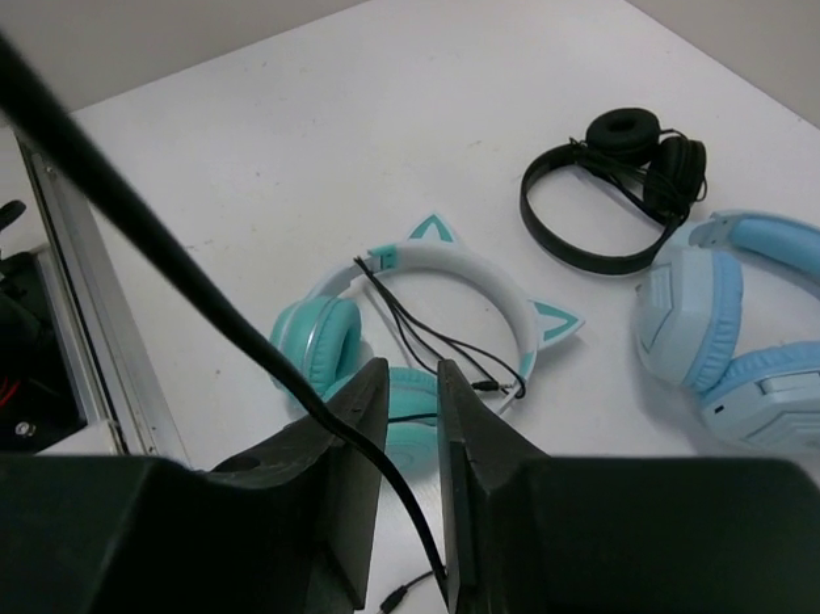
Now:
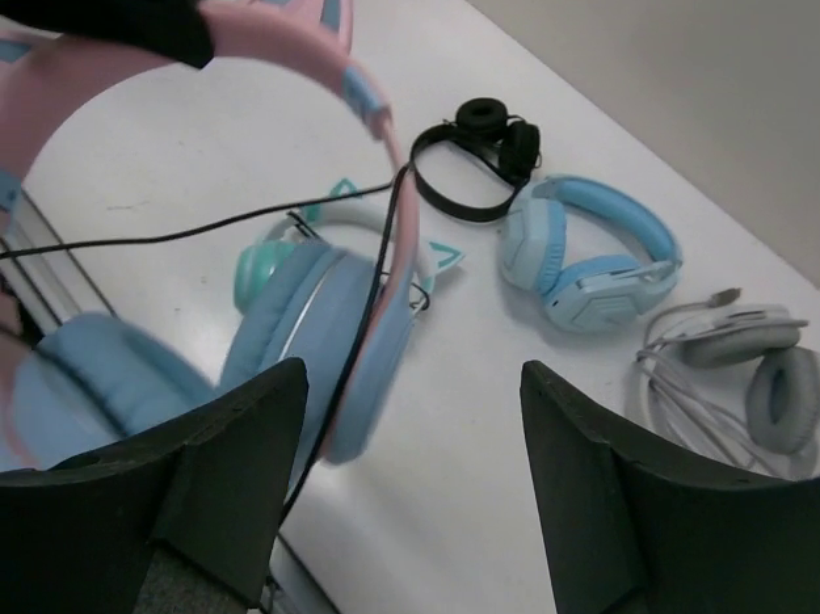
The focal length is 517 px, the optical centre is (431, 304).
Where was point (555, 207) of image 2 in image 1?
[725, 263]
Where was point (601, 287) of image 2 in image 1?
[802, 397]
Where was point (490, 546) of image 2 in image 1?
out of view
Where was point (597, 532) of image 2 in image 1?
on the gripper
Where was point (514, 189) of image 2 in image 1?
[665, 230]
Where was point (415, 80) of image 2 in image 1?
[539, 92]
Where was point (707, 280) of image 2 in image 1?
out of view
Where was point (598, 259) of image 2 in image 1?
[798, 347]
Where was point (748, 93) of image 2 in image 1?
out of view
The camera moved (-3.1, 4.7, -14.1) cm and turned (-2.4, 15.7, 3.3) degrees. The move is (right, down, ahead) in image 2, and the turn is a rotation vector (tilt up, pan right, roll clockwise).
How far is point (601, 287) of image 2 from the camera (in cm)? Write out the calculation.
Match in image 1: (802, 397)
Lens distortion: small
With the camera's turn undone = (802, 397) rotated by (2.4, -15.7, -3.3) degrees = (621, 349)
Disparity in y = 349 − 287 = 62 px
Pixels from centre = 349 − 304 = 45 px
Depth = (focal length × move down − pixels from centre × move ahead) ÷ disparity = (517 × 4.7 − 45 × (-14.1)) ÷ 62 = (2429.9 − (-634.5)) ÷ 62 = 3064.4 ÷ 62 = 49.4 cm
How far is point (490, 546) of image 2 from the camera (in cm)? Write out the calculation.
Match in image 1: out of view, so can't triangulate
Depth by eye ≈ 45.4 cm
